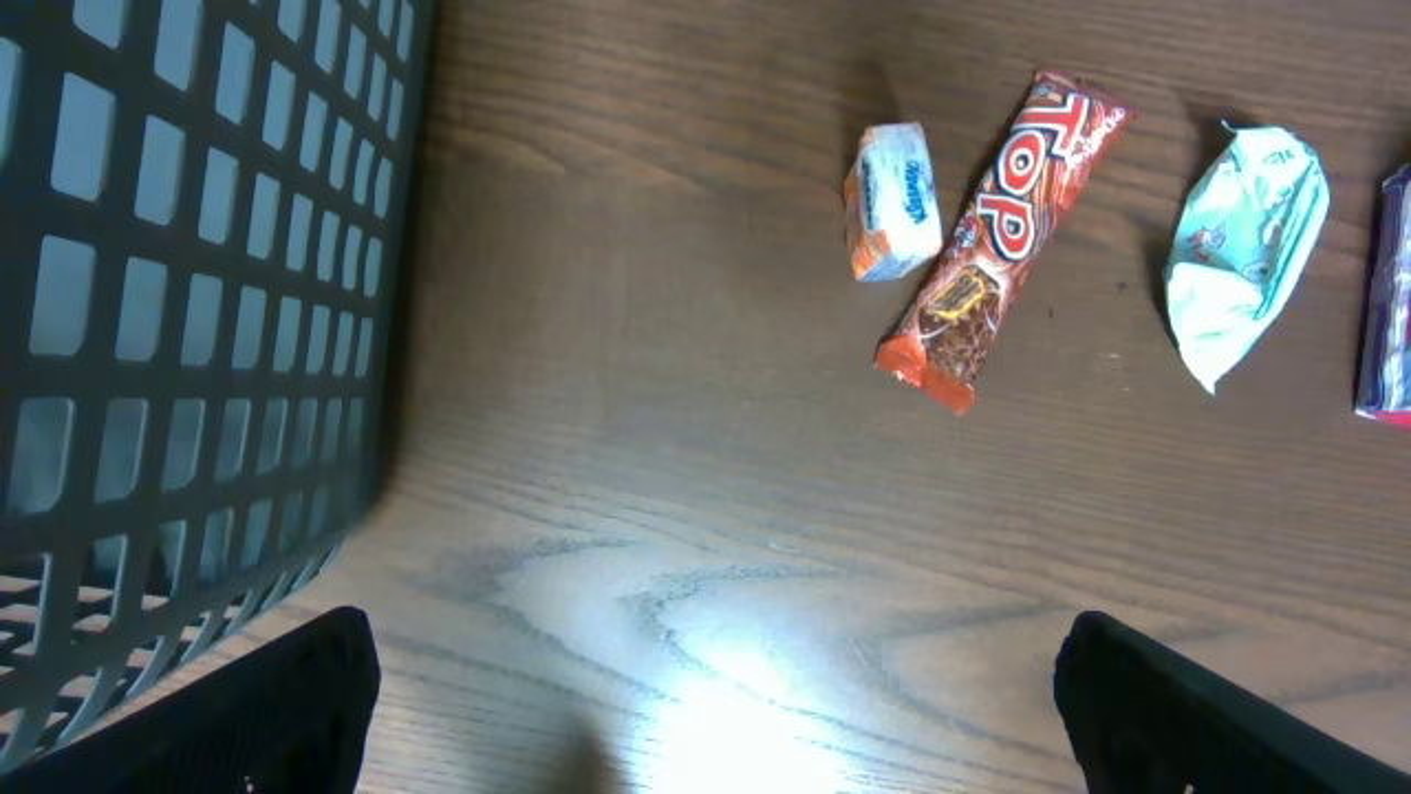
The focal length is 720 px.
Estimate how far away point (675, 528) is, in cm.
36.4
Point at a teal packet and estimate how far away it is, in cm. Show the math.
Pixel: (1257, 201)
Opposite edges: (1180, 227), (1294, 284)
Size in the image = sqrt((1294 - 1180)**2 + (284 - 227)**2) = 127 px
True size ~ 5.5 cm
Depth = focal length * true size / size in the image = 720 * 5.5 / 127 = 31.2 cm
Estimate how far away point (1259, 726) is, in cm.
6.3
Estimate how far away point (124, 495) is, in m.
0.180
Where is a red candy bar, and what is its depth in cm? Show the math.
Pixel: (1070, 120)
Opposite edges: (918, 388), (1091, 88)
Size in the image = sqrt((1091 - 918)**2 + (388 - 88)**2) = 346 px
True size ~ 16.7 cm
Depth = focal length * true size / size in the image = 720 * 16.7 / 346 = 34.8 cm
